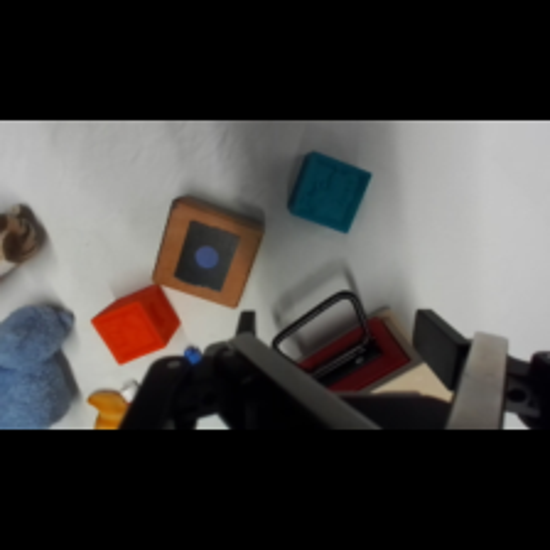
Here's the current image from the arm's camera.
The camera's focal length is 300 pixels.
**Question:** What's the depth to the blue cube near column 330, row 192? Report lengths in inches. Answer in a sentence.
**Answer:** Measured from the camera, the blue cube near column 330, row 192 is 10.1 in away.

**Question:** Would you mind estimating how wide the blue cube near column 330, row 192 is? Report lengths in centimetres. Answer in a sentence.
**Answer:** The true width of the blue cube near column 330, row 192 is 5.8 cm.

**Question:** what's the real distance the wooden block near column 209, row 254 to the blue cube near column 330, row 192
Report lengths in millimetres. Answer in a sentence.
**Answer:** The estimated distance from the blue cube near column 330, row 192 to the wooden block near column 209, row 254 is 123 mm.

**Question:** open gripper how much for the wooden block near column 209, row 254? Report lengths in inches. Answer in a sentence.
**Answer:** The true width of the wooden block near column 209, row 254 is 3.3 in.

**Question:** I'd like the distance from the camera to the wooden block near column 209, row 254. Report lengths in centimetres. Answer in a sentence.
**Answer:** The distance between the lens and the wooden block near column 209, row 254 is 28.2 cm.

